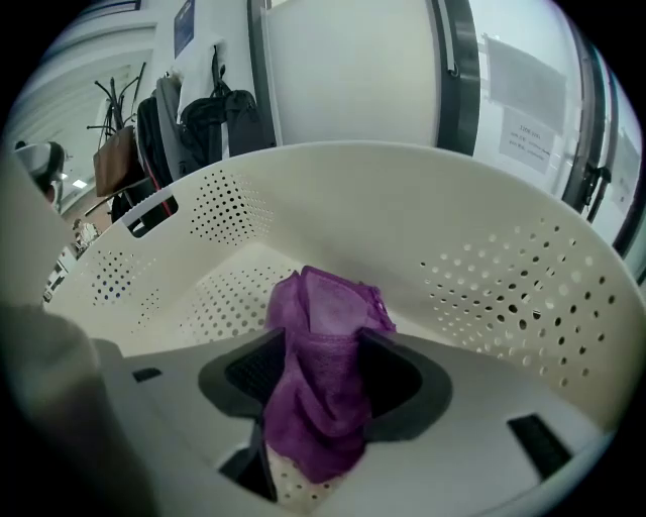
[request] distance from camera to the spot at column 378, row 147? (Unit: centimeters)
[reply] 7.1
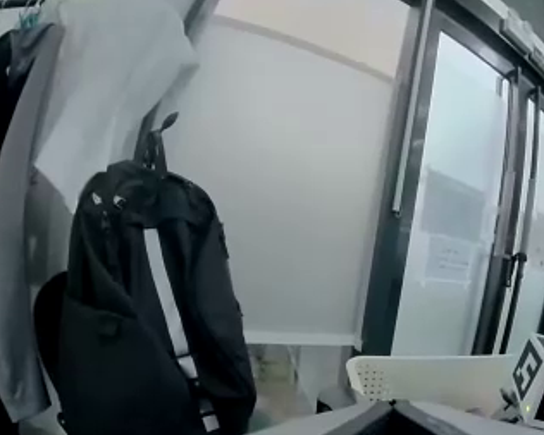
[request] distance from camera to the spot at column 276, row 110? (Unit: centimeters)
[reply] 105.3
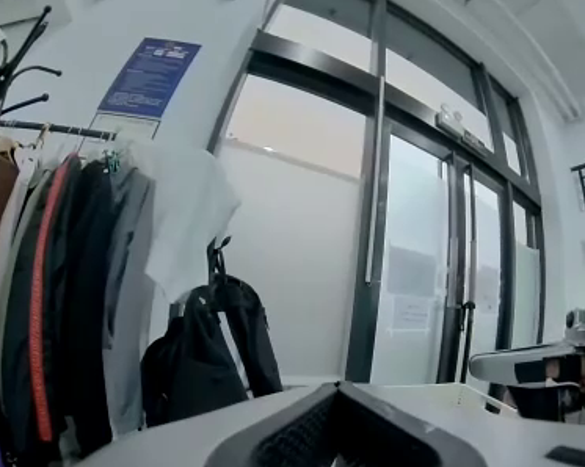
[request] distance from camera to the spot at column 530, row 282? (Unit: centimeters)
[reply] 182.5
